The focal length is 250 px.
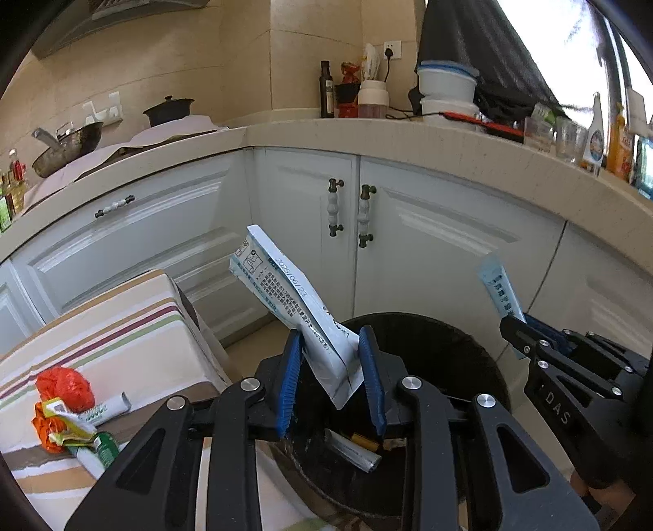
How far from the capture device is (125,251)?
0.497m

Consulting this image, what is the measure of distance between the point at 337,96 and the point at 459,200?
0.739 metres

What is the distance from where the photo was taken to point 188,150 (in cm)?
50.3

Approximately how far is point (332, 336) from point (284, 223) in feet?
1.957

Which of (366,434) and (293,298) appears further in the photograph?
(366,434)

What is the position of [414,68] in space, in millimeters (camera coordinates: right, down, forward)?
(307, -743, 638)

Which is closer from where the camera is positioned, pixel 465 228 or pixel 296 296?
pixel 296 296

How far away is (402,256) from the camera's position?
0.422 m

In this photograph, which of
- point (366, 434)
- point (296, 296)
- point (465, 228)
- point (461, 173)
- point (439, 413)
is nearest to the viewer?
point (439, 413)

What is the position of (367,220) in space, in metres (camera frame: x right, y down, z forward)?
(0.064, -0.092, 0.419)

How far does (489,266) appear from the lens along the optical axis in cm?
17.3

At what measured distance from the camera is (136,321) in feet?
0.767

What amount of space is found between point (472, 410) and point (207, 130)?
2.569 feet

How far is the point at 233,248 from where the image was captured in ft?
2.462

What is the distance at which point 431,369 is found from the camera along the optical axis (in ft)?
1.121

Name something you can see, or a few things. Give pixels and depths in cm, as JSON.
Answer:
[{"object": "white printed packet", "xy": [294, 294], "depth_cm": 11.7}, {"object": "black trash bin", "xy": [445, 347], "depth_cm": 32.1}, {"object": "striped worktop", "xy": [123, 327], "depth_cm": 22.3}, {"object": "floor before white cabinet doors", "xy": [429, 253], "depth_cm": 37.8}]

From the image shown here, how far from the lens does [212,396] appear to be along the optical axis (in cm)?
16.9

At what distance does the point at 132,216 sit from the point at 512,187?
0.758 m
